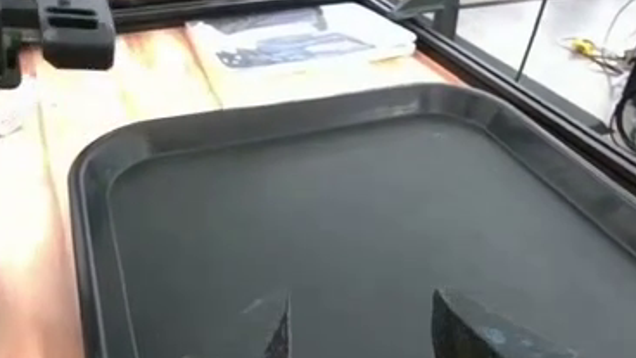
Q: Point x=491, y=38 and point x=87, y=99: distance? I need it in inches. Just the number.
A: 109.8
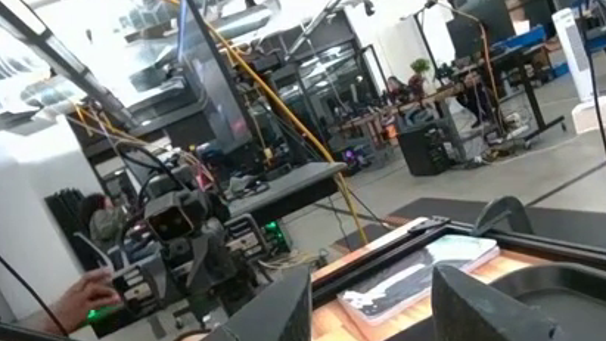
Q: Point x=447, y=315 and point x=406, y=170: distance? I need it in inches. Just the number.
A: 225.1
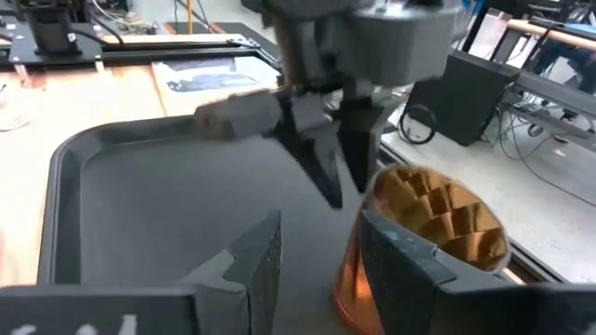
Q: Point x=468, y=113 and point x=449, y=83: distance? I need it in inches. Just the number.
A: 10.0
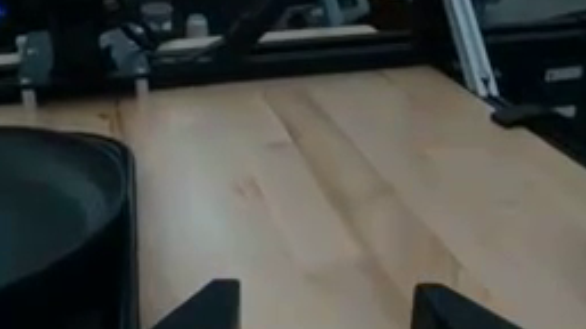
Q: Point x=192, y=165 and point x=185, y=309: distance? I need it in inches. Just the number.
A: 18.9
